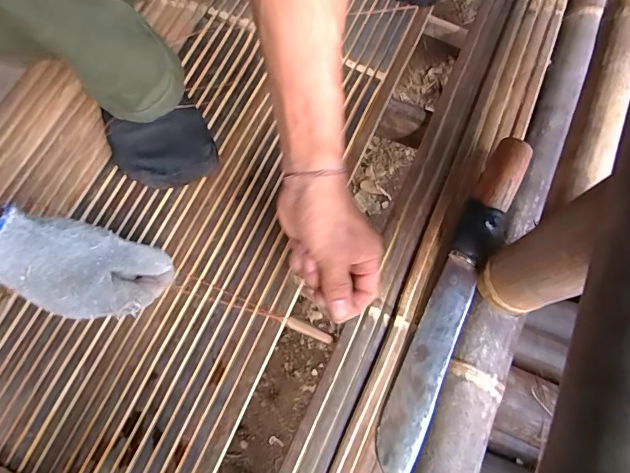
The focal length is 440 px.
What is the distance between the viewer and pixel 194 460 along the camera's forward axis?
0.409 m

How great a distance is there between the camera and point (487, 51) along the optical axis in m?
0.507

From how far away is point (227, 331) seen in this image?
1.423ft

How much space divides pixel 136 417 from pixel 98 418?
35mm

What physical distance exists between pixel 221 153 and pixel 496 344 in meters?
0.344

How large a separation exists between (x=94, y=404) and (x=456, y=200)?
0.406 m

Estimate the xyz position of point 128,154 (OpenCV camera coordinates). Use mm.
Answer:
(-195, -87, 469)

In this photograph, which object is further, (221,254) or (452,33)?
(452,33)

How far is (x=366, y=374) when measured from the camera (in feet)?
1.367

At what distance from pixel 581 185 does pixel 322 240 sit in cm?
20.8

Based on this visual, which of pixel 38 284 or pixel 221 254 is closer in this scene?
pixel 38 284

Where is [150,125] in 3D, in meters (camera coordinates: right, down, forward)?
(-0.169, -0.116, 0.463)

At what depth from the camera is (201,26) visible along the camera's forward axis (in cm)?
54.5

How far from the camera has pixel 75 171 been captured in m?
0.500

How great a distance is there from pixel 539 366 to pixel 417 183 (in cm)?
30.1

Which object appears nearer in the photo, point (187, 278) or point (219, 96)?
point (187, 278)

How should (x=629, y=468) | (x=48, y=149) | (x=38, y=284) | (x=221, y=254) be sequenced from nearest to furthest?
1. (x=629, y=468)
2. (x=38, y=284)
3. (x=221, y=254)
4. (x=48, y=149)

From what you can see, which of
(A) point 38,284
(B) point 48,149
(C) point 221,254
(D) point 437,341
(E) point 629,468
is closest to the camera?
(E) point 629,468

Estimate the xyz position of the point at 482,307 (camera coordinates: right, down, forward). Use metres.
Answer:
(0.166, 0.070, 0.423)

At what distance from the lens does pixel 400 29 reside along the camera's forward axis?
531 mm

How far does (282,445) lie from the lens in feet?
2.323

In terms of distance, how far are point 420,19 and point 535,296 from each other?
378mm

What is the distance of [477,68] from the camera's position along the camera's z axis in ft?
1.654
